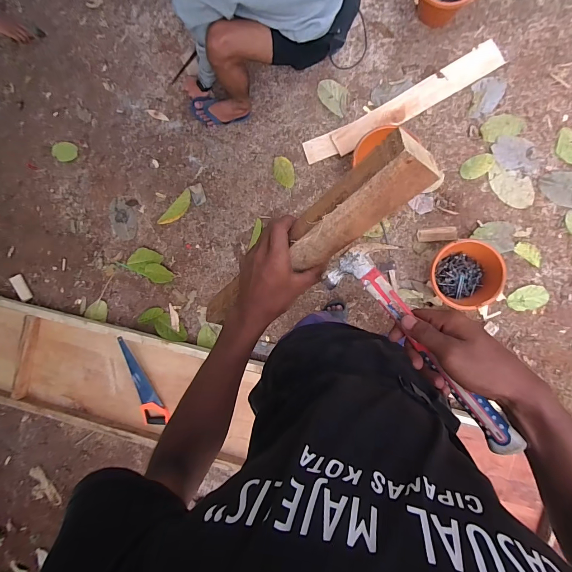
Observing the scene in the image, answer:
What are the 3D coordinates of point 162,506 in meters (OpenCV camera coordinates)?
(-0.123, 0.220, 0.324)

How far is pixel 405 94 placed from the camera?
4.414 ft

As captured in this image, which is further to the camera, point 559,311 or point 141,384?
point 141,384

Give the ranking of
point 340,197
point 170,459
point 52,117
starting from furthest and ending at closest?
point 52,117 → point 170,459 → point 340,197

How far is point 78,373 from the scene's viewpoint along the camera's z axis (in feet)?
4.976

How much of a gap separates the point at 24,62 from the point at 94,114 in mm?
442

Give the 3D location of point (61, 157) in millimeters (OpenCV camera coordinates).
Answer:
(-1034, -590, 1526)

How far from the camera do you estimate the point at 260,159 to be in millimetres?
1442

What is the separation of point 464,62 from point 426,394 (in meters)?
1.409

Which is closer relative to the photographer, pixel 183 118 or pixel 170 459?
pixel 170 459

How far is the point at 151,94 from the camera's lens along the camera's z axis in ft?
4.958

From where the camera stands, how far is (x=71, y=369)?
4.992 feet

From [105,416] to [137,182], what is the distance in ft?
3.594

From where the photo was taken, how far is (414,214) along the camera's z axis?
1.346 m

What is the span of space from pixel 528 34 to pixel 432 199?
2.306 ft

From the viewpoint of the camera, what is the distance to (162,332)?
1474 mm

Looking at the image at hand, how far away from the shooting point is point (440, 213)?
52.77 inches

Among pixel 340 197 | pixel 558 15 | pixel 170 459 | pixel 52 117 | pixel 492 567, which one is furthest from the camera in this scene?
pixel 52 117

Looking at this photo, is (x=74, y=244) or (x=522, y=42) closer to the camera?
(x=522, y=42)

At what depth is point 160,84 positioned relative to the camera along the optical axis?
4.940 ft

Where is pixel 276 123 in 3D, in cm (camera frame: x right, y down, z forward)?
(-4.1, -69.5, 142.8)

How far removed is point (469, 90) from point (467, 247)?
630 mm

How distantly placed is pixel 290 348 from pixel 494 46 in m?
1.483
